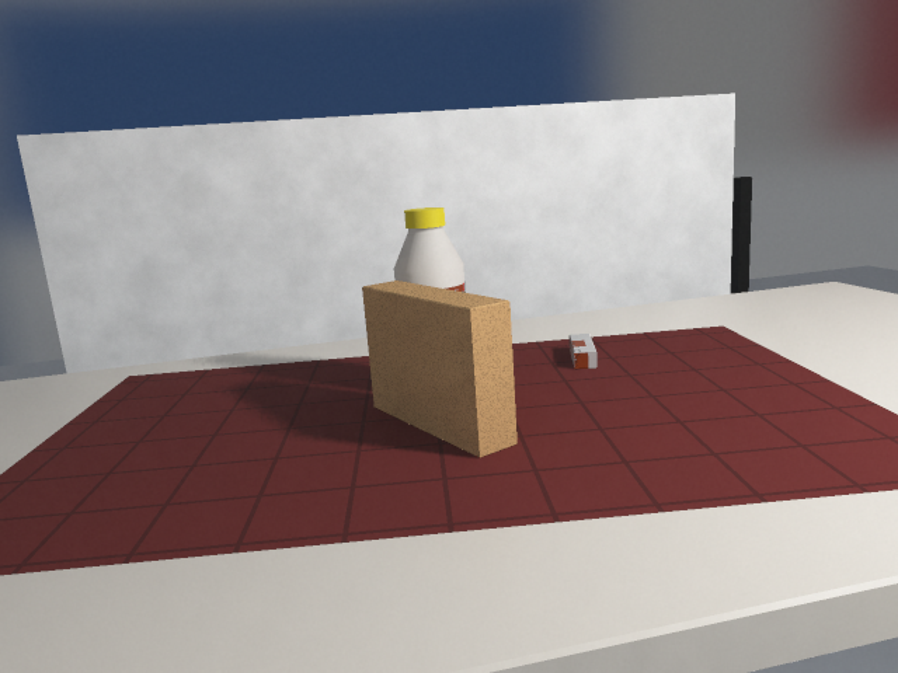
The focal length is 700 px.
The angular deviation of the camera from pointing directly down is 76°.
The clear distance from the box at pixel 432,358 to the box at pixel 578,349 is 13.7 cm.
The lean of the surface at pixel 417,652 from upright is 90°.
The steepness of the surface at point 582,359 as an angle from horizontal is 88°.
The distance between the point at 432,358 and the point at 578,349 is 18.3 cm.
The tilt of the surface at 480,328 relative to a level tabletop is 90°.
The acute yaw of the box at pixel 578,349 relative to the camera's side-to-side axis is 85°.
